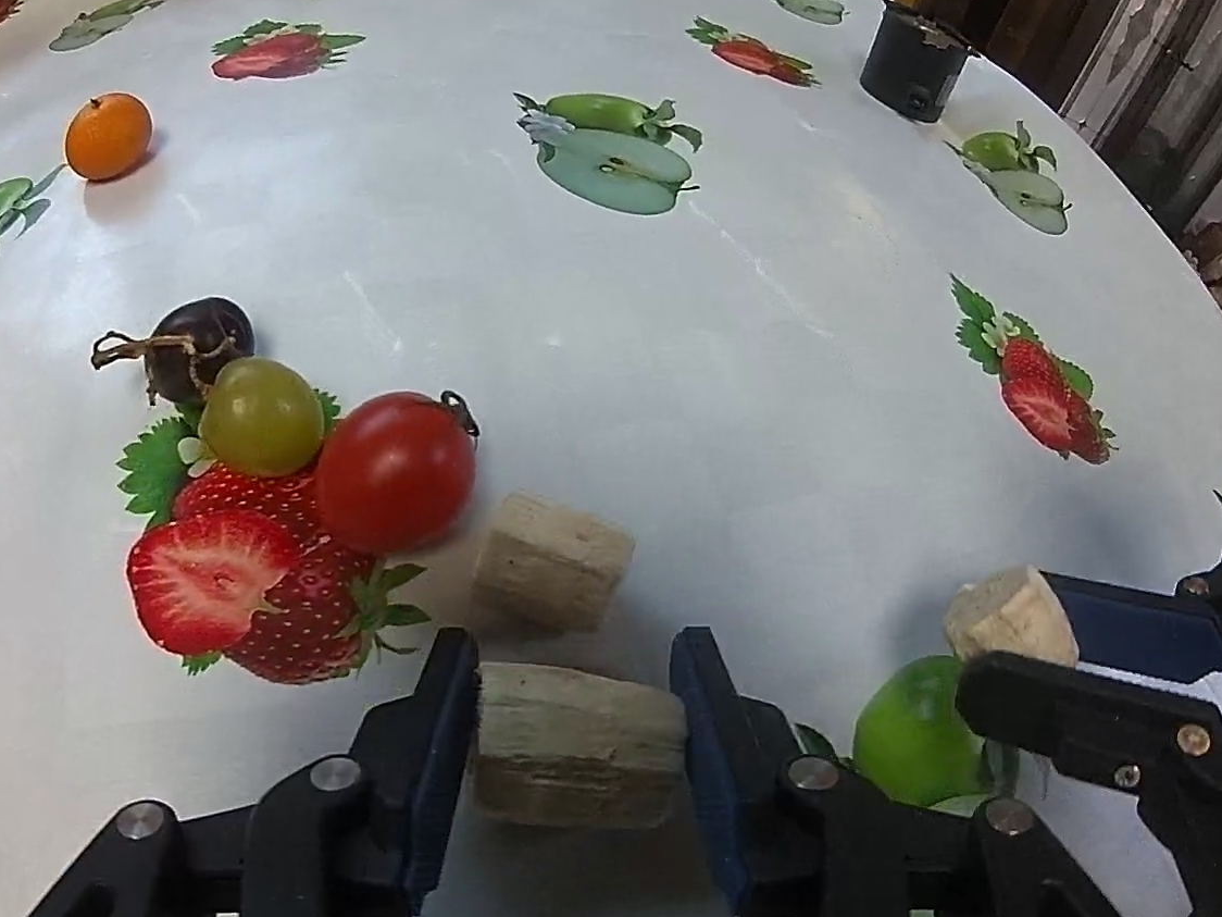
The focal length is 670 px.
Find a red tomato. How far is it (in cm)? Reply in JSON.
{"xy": [397, 472], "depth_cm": 11.9}
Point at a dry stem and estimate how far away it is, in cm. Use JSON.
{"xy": [164, 343], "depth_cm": 12.7}
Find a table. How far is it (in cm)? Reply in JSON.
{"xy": [770, 329], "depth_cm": 19.7}
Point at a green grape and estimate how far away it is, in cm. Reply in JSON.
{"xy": [261, 416], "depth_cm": 12.9}
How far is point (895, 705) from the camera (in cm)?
13.8
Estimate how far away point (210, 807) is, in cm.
10.4
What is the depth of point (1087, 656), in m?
0.110
